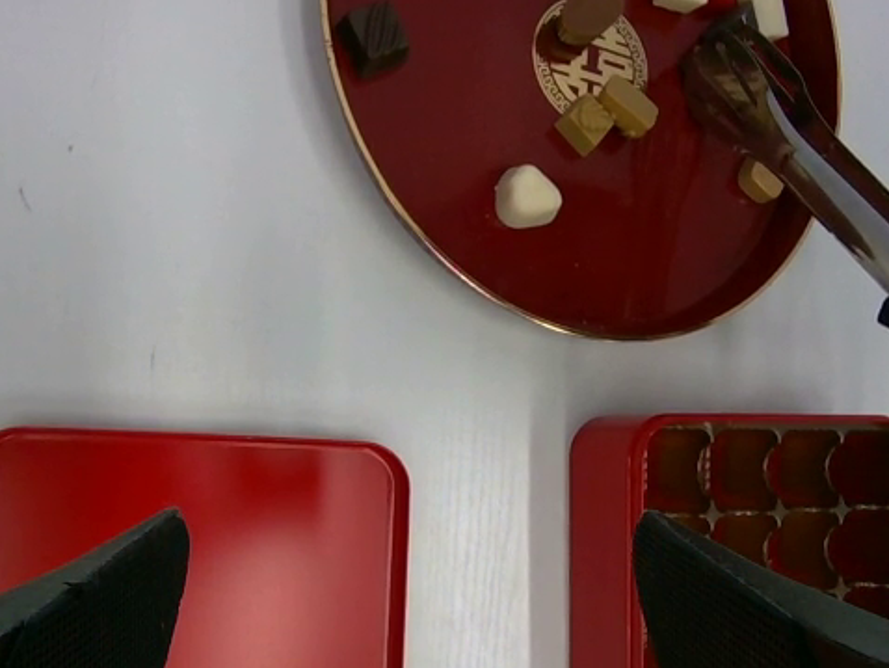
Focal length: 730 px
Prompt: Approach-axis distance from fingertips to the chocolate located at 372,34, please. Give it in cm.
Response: 27.0 cm

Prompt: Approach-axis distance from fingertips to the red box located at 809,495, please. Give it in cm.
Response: 13.8 cm

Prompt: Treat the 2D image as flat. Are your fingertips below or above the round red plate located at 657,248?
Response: below

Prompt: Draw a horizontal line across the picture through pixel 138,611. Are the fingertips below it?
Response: no

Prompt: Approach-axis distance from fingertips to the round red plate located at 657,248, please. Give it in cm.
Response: 25.1 cm

